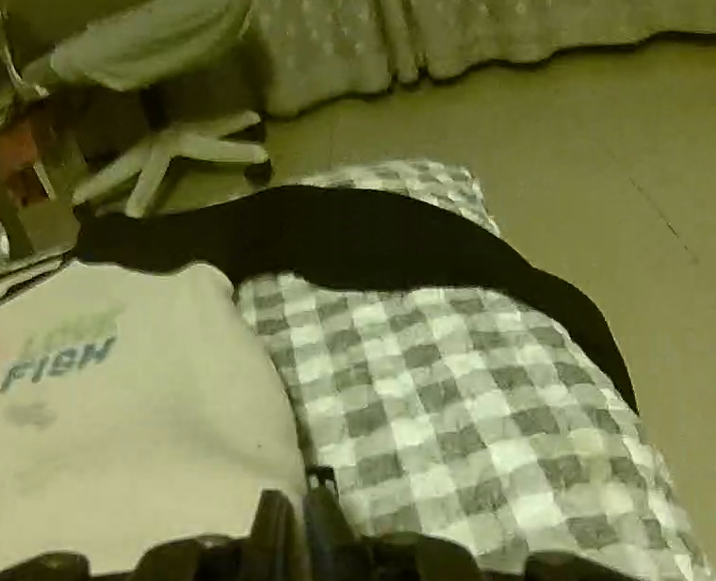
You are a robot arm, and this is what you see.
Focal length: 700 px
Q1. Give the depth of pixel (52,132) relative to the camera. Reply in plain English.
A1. The depth is 2.07 metres.

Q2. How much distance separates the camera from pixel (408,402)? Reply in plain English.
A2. Pixel (408,402) sits about 0.32 metres away.

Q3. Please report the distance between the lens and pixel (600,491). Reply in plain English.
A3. 0.26 metres from the camera.

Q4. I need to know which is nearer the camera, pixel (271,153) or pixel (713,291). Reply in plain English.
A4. Pixel (713,291), by the look of it.

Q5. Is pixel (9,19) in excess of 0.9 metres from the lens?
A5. yes

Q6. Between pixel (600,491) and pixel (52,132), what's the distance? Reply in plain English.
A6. Around 2.18 metres.

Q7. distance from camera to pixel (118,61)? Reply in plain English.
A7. The depth is 1.38 metres.

